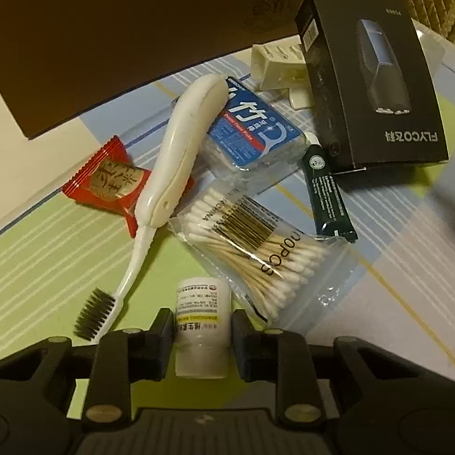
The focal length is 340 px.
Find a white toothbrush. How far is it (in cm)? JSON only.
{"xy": [179, 143], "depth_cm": 18.4}
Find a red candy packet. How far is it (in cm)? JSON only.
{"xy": [106, 180], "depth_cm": 19.4}
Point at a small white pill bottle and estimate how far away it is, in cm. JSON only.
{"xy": [201, 307], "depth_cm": 14.7}
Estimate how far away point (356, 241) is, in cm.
19.5
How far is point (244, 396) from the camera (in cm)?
15.8
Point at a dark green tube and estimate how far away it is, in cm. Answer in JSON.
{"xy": [327, 194], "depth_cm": 19.9}
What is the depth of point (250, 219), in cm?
17.5
